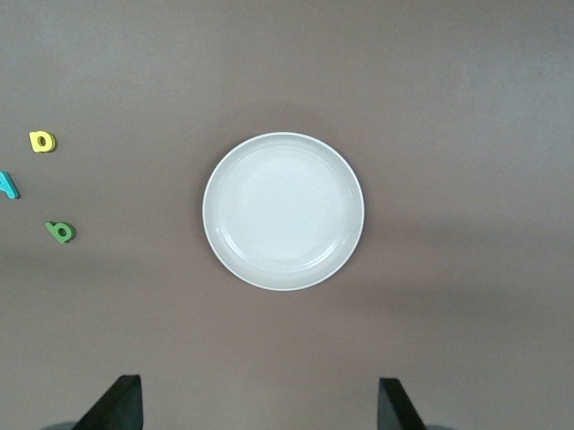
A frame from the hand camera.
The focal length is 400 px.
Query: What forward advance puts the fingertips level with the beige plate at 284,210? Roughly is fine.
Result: The beige plate at 284,210 lies ahead of the gripper tips, along the gripper axis, by 36 centimeters.
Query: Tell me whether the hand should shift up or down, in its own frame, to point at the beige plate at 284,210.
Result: In the gripper frame, the vertical direction toward the beige plate at 284,210 is up.
